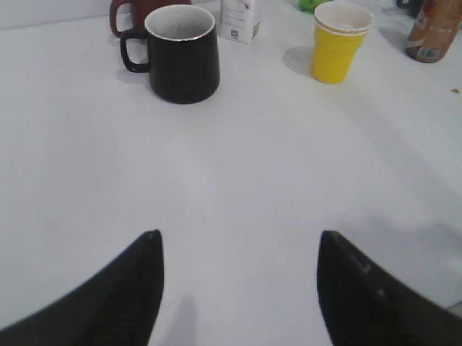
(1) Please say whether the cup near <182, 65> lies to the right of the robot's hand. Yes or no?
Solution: No.
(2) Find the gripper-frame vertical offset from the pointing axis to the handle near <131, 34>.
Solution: Up: 61 mm.
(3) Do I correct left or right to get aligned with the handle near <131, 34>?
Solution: Left.
